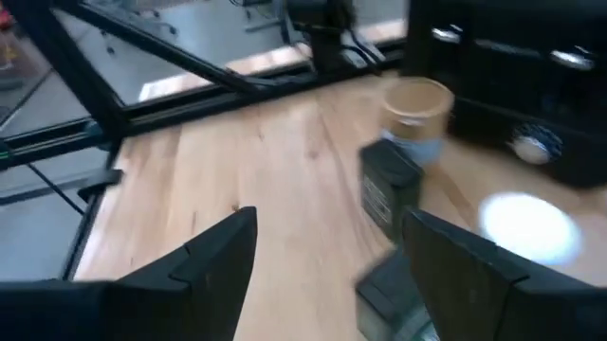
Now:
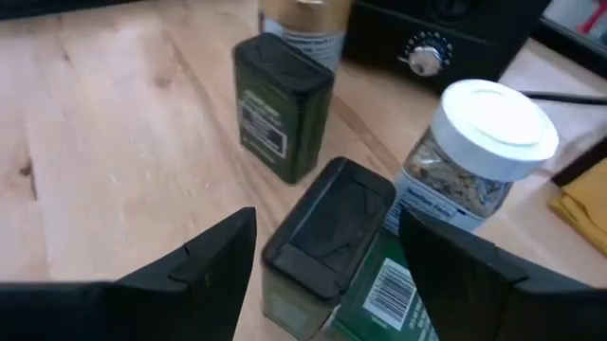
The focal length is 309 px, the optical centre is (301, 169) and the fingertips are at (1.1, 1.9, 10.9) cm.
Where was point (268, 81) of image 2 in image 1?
[378, 175]
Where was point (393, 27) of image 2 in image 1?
[493, 121]
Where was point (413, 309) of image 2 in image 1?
out of view
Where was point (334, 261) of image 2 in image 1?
[395, 298]
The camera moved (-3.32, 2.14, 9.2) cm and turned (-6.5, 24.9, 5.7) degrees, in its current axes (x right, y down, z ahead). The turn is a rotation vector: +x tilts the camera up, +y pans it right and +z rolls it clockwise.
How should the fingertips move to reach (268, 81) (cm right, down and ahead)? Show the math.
Same point in image 1: (378, 175)
Lens distortion: small
With the camera's turn undone = (378, 175) rotated by (6.5, -24.9, -5.7) degrees = (240, 139)
Disparity in y = 139 - 81 = 58 px
Pixels from centre = 139 - 169 = -30 px
Depth = (focal length * move down - pixels from centre * move ahead) / disparity = (309 * 2.14 - (-30) * 9.2) / 58 = (661.26 - (-276)) / 58 = 937.26 / 58 = 16.2 cm
Right of the camera = (x - centre x) * depth / focal length = (268 - 301) * 16.2 / 309 = -1.7 cm
Down from the camera = (y - centre y) * depth / focal length = (81 - 169) * 16.2 / 309 = -4.6 cm
From the fingertips = (right, down, depth) - fingertips = (-1.7, -4.6, 16.2) - (1.1, 1.9, 10.9) = (-2.8, -6.5, 5.3) cm
Is that point where the fingertips would close? no
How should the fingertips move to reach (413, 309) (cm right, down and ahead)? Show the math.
Same point in image 1: out of view, so can't triangulate
Estimated depth: about 14.4 cm
Right of the camera = (x - centre x) * depth / focal length = (413 - 301) * 14.4 / 309 = 5.2 cm
Down from the camera = (y - centre y) * depth / focal length = (309 - 169) * 14.4 / 309 = 6.5 cm
From the fingertips = (right, down, depth) - fingertips = (5.2, 6.5, 14.4) - (1.1, 1.9, 10.9) = (4.1, 4.6, 3.5) cm
Is that point where the fingertips would close? no
